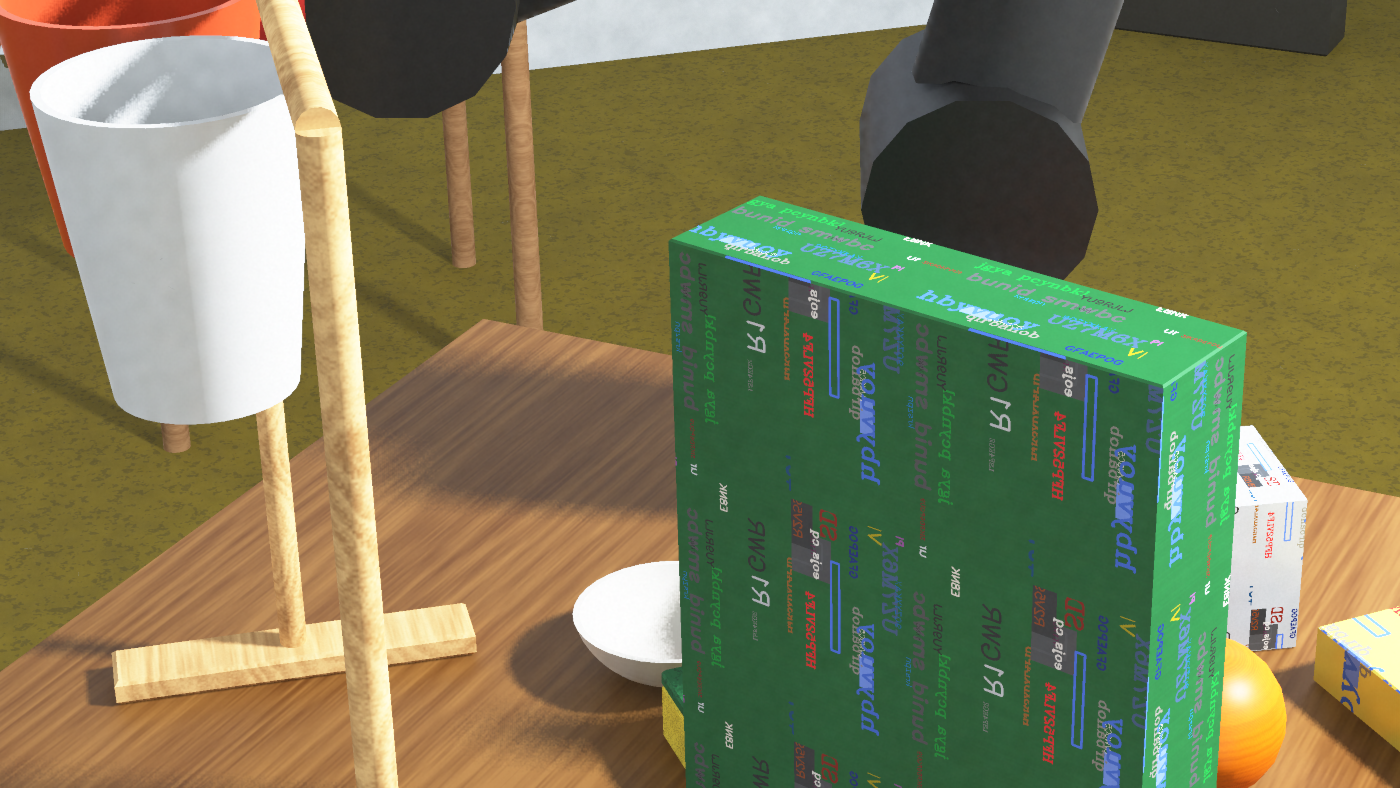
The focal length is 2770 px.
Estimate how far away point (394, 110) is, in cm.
122.7
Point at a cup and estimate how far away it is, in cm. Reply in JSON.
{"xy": [182, 220], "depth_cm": 77.6}
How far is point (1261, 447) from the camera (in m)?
1.249
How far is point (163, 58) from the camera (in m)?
0.830
